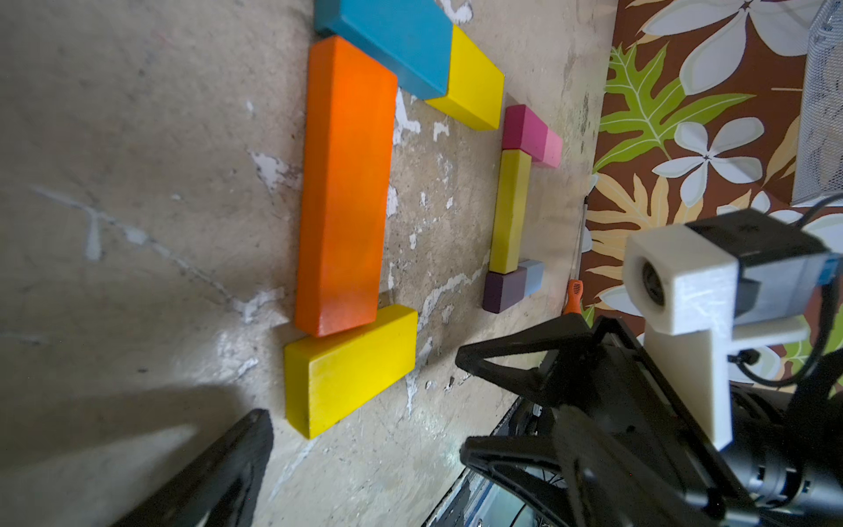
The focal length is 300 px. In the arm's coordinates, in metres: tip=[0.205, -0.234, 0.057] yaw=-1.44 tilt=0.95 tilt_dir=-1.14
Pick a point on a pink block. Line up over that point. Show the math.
Pink block: pixel (525, 128)
Where the gripper would land: (351, 386)
Error right in the picture ≈ 0.169 m
Error up in the picture ≈ 0.109 m
Picture right, in the arm's axes = (cos(yaw), sin(yaw)) = (cos(-1.44), sin(-1.44)) = (0.130, -0.991)
Picture up, in the arm's axes = (-sin(yaw), cos(yaw)) = (0.991, 0.130)
Move = error right × picture right + error up × picture up = 0.169 × (0.130, -0.991) + 0.109 × (0.991, 0.130) = (0.130, -0.153) m
New position = tip + move = (0.205, -0.234) + (0.130, -0.153) = (0.335, -0.387) m
Distance to move = √(0.130² + (-0.153)²) = 0.201 m
Lined up before the move (within 0.02 m)? 0.201 ≥ 0.02, so no
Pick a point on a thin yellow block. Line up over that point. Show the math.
Thin yellow block: pixel (340, 368)
Where the gripper would land: (351, 386)
Error right in the picture ≈ -0.005 m
Error up in the picture ≈ 0.010 m
Picture right, in the arm's axes = (cos(yaw), sin(yaw)) = (cos(-1.44), sin(-1.44)) = (0.130, -0.991)
Picture up, in the arm's axes = (-sin(yaw), cos(yaw)) = (0.991, 0.130)
Move = error right × picture right + error up × picture up = -0.005 × (0.130, -0.991) + 0.010 × (0.991, 0.130) = (0.009, 0.006) m
New position = tip + move = (0.205, -0.234) + (0.009, 0.006) = (0.214, -0.228) m
Distance to move = √(0.009² + 0.006²) = 0.011 m
Lined up before the move (within 0.02 m)? 0.011 < 0.02, so yes
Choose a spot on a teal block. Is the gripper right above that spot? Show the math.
Teal block: pixel (402, 31)
Where the gripper would land: (351, 386)
Error right in the picture ≈ 0.029 m
Error up in the picture ≈ 0.122 m
Picture right, in the arm's axes = (cos(yaw), sin(yaw)) = (cos(-1.44), sin(-1.44)) = (0.130, -0.991)
Picture up, in the arm's axes = (-sin(yaw), cos(yaw)) = (0.991, 0.130)
Move = error right × picture right + error up × picture up = 0.029 × (0.130, -0.991) + 0.122 × (0.991, 0.130) = (0.125, -0.013) m
New position = tip + move = (0.205, -0.234) + (0.125, -0.013) = (0.330, -0.247) m
Distance to move = √(0.125² + (-0.013)²) = 0.126 m
Lined up (within 0.02 m)? 0.126 ≥ 0.02, so no
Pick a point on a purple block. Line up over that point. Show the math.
Purple block: pixel (505, 286)
Where the gripper would land: (351, 386)
Error right in the picture ≈ 0.157 m
Error up in the picture ≈ -0.002 m
Picture right, in the arm's axes = (cos(yaw), sin(yaw)) = (cos(-1.44), sin(-1.44)) = (0.130, -0.991)
Picture up, in the arm's axes = (-sin(yaw), cos(yaw)) = (0.991, 0.130)
Move = error right × picture right + error up × picture up = 0.157 × (0.130, -0.991) + (-0.002) × (0.991, 0.130) = (0.018, -0.156) m
New position = tip + move = (0.205, -0.234) + (0.018, -0.156) = (0.223, -0.390) m
Distance to move = √(0.018² + (-0.156)²) = 0.157 m
Lined up before the move (within 0.02 m)? 0.157 ≥ 0.02, so no
